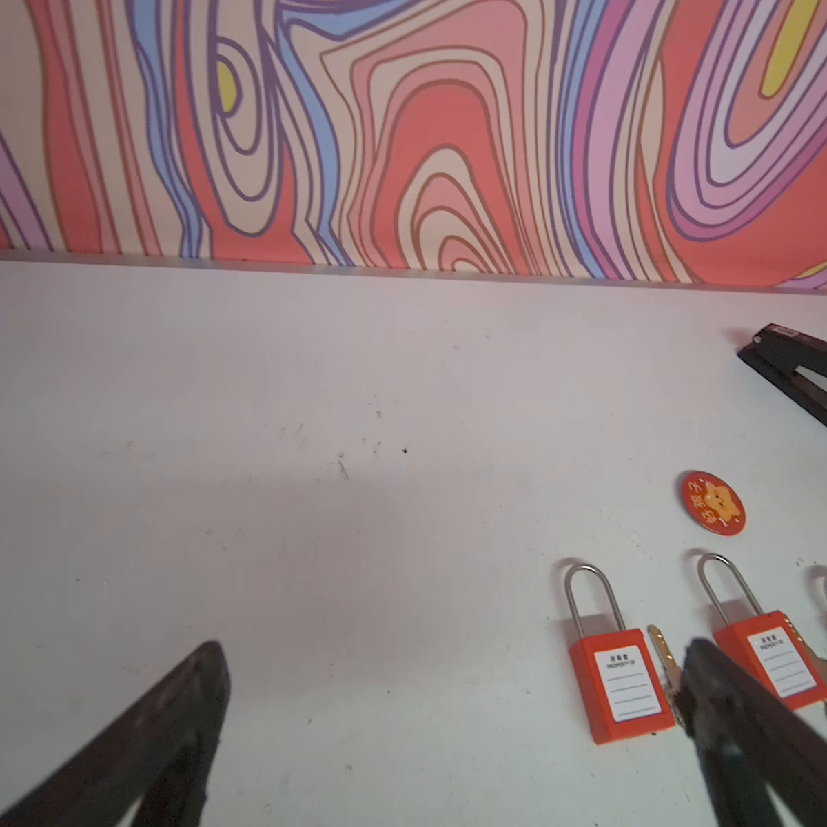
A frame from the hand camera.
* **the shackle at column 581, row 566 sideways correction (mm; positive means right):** +84
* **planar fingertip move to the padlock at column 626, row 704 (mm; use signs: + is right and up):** (+91, -148)
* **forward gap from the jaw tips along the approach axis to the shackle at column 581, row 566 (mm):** 160
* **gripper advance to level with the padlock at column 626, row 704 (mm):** 87
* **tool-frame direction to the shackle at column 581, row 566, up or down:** down
